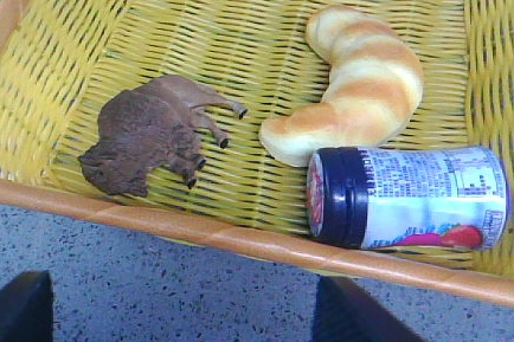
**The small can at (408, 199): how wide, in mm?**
I'd put it at 43 millimeters.

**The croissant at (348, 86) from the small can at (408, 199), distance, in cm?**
7.4 centimeters or so.

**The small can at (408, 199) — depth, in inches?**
10.0 inches.

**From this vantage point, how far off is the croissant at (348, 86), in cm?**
Roughly 30.1 centimeters.

